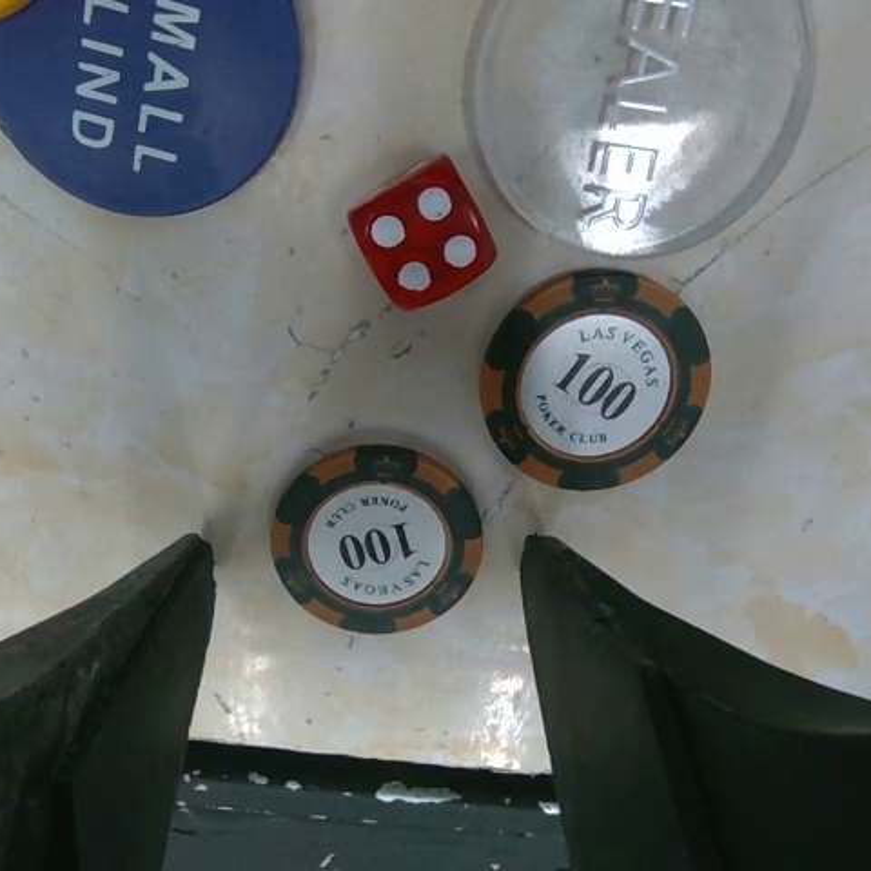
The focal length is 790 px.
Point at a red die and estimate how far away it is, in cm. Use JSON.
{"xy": [421, 227], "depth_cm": 11.1}
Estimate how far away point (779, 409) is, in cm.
14.1
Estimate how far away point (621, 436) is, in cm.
14.1
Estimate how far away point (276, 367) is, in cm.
13.7
